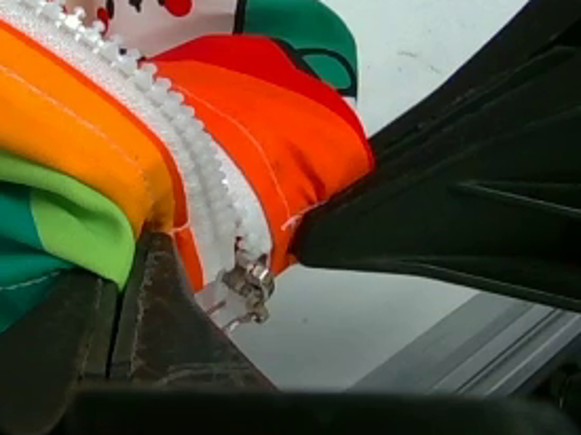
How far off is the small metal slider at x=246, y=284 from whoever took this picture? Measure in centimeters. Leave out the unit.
17.4
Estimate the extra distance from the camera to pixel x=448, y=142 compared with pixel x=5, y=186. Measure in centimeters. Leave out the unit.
4.9
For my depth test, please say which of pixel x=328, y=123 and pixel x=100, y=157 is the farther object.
pixel x=328, y=123
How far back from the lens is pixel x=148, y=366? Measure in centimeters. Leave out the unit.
8.6
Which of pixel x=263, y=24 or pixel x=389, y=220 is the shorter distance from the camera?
pixel x=389, y=220
